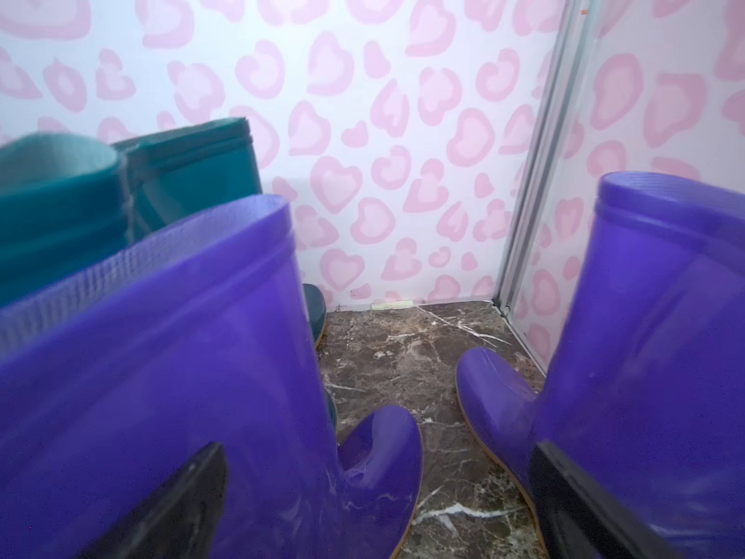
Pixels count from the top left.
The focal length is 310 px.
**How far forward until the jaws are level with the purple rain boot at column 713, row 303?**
65 millimeters

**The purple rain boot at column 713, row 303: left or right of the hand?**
Right

